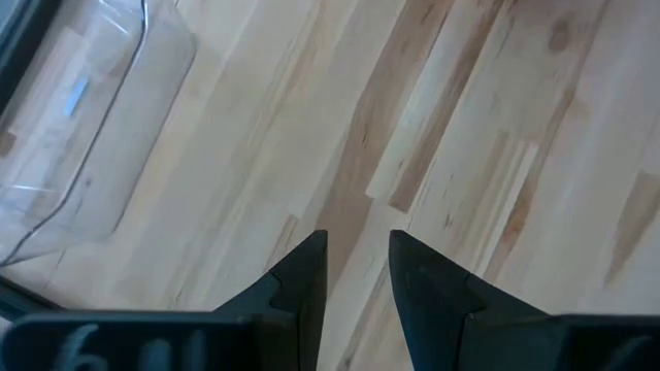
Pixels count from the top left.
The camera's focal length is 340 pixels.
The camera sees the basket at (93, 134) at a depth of 327 mm.
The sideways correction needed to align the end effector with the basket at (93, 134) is 248 mm left.
